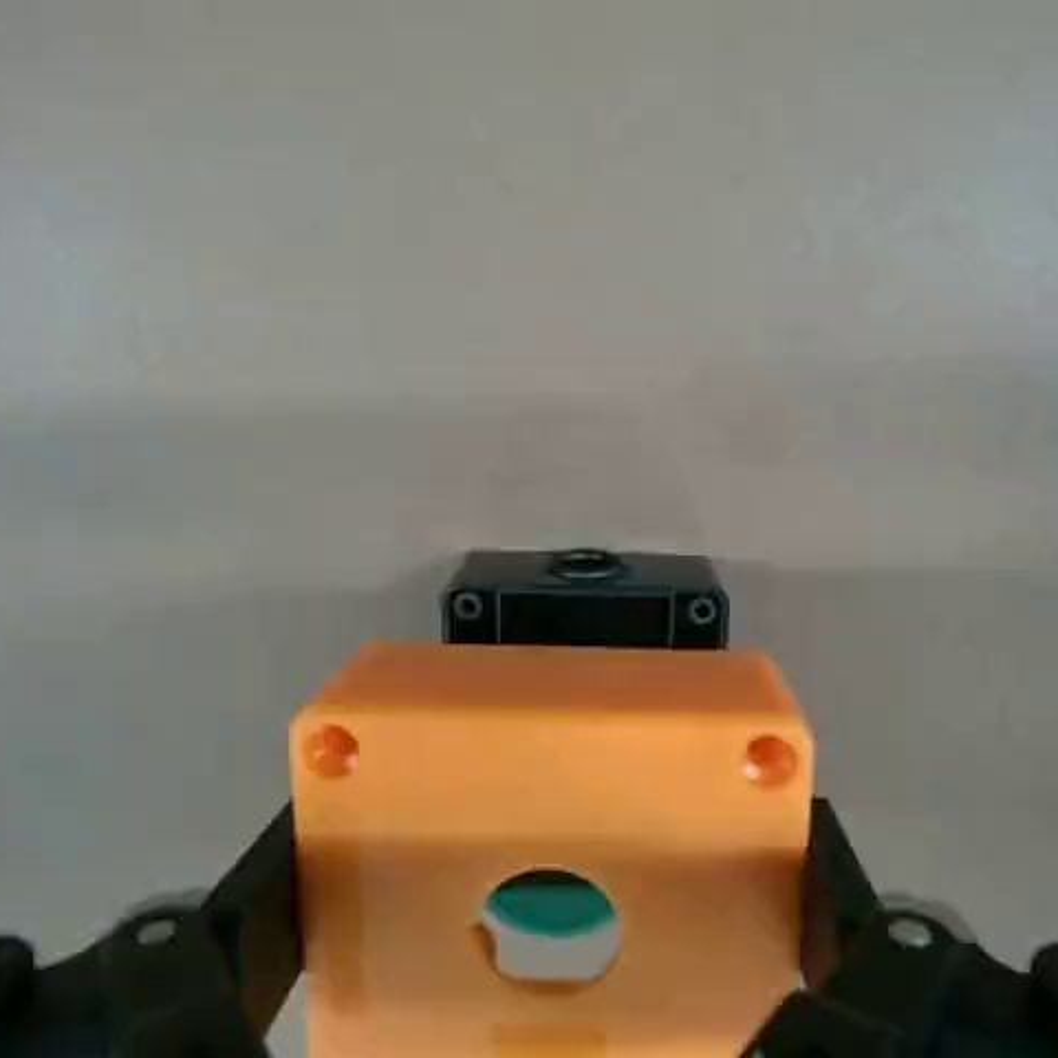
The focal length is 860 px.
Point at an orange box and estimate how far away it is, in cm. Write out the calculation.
Pixel: (646, 772)
Edge pixels: (300, 850), (803, 850)
Span in pixels = 803 - 300 = 503 px
Actual span: about 7.4 cm
Distance from the camera = focal length * actual span / span in pixels = 860 * 7.4 / 503 = 12.7 cm
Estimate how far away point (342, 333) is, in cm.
22.4
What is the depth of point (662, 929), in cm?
12.8
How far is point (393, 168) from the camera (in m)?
0.215
